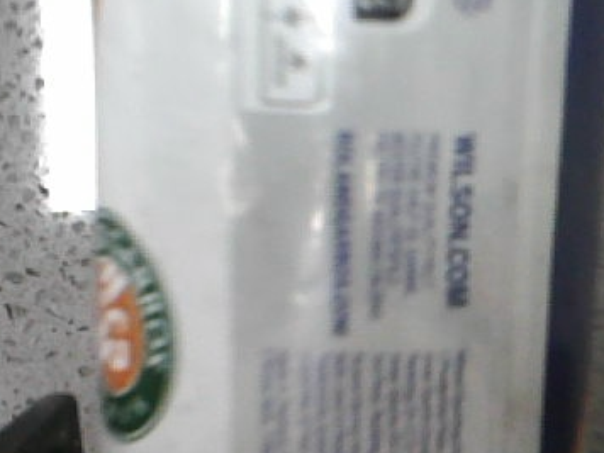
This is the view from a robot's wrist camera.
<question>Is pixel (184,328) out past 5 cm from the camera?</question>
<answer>Yes</answer>
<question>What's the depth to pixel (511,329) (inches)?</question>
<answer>3.4 in</answer>
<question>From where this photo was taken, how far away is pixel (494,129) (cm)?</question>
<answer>8.1 cm</answer>
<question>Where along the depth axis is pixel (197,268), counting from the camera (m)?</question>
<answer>0.082 m</answer>
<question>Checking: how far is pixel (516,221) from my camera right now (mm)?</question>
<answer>84 mm</answer>
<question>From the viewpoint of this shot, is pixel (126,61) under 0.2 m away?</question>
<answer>Yes</answer>
